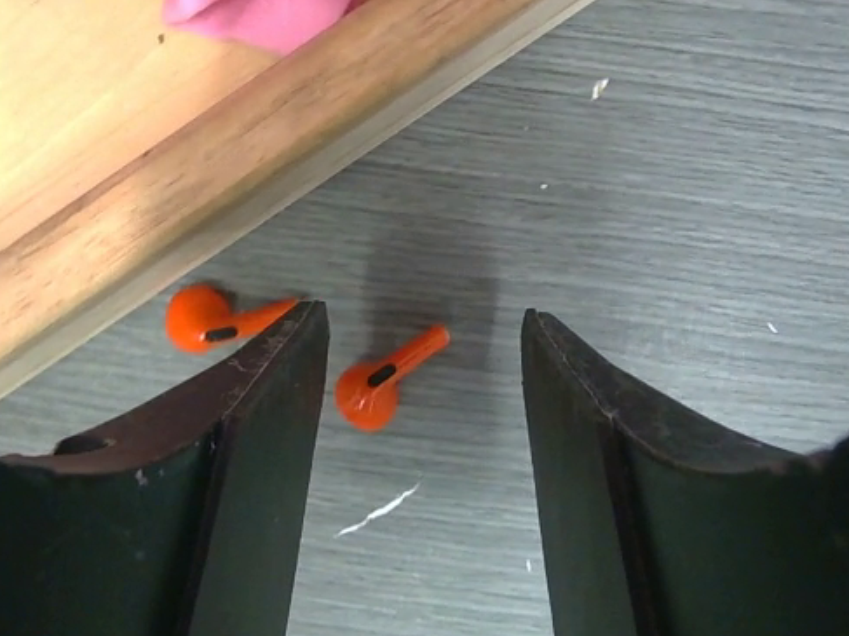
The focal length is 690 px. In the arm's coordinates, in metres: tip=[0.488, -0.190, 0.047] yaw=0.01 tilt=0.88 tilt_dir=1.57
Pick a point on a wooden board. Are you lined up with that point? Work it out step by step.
Wooden board: at (72, 157)
Where the gripper would land if lowered straight down: (420, 309)
Gap right in the image ≈ -0.087 m
Gap up in the image ≈ 0.038 m
Image right, in the arm's axes = (cos(yaw), sin(yaw)) = (cos(0.01), sin(0.01)) = (1.000, 0.010)
Image up, in the arm's axes = (-sin(yaw), cos(yaw)) = (-0.010, 1.000)
Move = gap right × image right + gap up × image up = -0.087 × (1.000, 0.010) + 0.038 × (-0.010, 1.000) = (-0.087, 0.037) m
New position = tip + move = (0.488, -0.190) + (-0.087, 0.037) = (0.401, -0.153) m
Distance to move = √((-0.087)² + 0.037²) = 0.095 m
Lined up (within 0.02 m)? 0.095 ≥ 0.02, so no
